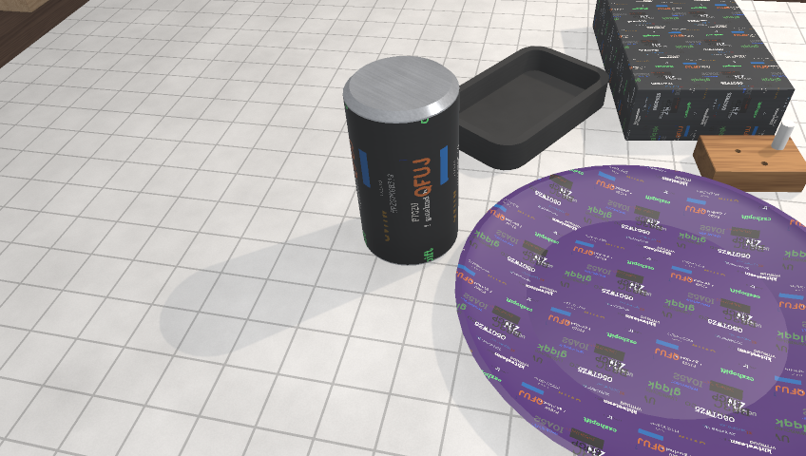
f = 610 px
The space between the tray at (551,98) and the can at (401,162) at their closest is 6.1 centimeters.
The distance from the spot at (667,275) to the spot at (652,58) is 19.6 centimeters.
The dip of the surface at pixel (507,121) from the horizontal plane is 0°.
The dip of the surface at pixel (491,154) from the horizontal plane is 90°.
